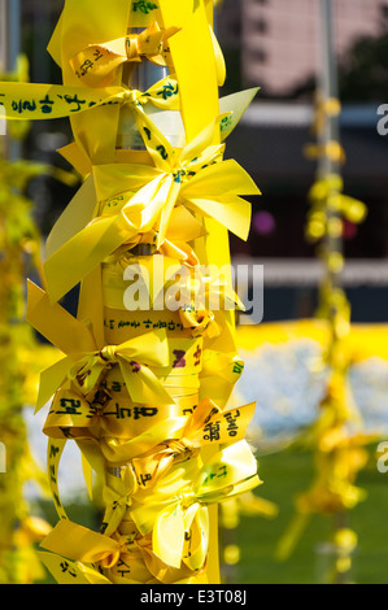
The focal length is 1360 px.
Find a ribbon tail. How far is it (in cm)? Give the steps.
Position in the image: (86, 252)
Edge pixels: (47, 284), (136, 210)
Size in pixels = √((136 − 47)² + (284 − 210)²) = 116 px
Actual size ≈ 10.2 cm
Depth = focal length × actual size / size in pixels = 1360 × 10.2 / 116 = 119.6 cm
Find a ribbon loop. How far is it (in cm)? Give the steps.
Position in the image: (121, 53)
Edge pixels: (74, 72), (179, 29)
Size in pixels = √((179 − 74)² + (72 − 29)²) = 113 px
Actual size ≈ 10.3 cm
Depth = focal length × actual size / size in pixels = 1360 × 10.3 / 113 = 124.0 cm
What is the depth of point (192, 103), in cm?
125.6
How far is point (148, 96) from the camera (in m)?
1.232
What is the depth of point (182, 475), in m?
1.244
